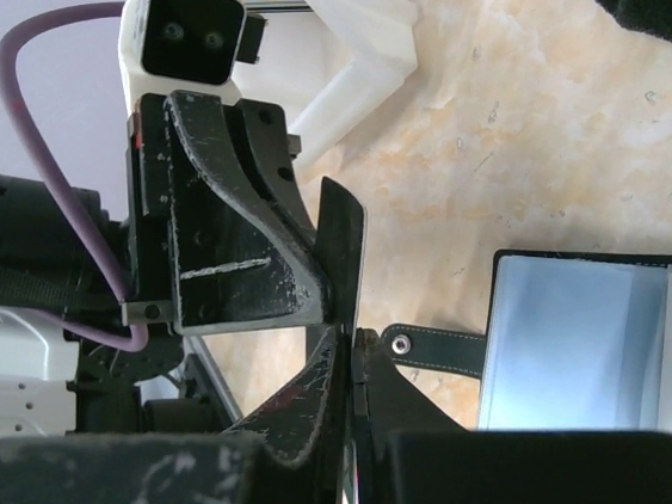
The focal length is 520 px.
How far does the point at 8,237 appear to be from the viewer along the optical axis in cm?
25.7

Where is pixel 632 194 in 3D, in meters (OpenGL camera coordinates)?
(0.113, 0.022, -0.190)

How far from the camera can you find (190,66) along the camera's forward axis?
9.58 inches

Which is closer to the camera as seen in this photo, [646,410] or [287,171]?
[646,410]

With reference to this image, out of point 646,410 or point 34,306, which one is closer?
point 646,410

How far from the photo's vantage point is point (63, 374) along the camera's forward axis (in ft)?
1.068

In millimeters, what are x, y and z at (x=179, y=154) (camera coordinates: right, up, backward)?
(-64, 40, -216)

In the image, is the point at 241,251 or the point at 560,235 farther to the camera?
the point at 560,235

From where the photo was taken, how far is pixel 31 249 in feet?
0.854

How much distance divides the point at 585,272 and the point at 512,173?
0.069 metres

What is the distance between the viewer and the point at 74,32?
0.618 m

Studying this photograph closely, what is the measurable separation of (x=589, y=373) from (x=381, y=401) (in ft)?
0.429

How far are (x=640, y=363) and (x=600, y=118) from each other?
99 mm

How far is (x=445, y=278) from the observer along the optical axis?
0.274 m

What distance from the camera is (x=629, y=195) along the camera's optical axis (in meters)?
0.191

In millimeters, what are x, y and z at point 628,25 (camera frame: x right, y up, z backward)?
(106, 82, -181)

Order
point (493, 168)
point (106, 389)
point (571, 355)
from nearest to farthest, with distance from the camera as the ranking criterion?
point (571, 355) → point (493, 168) → point (106, 389)

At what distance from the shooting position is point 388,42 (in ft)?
0.957

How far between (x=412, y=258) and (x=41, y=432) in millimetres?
325

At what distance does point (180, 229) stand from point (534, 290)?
0.476 feet

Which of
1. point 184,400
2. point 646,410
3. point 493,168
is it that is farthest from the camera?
point 184,400

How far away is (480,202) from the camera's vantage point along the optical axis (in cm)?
25.8
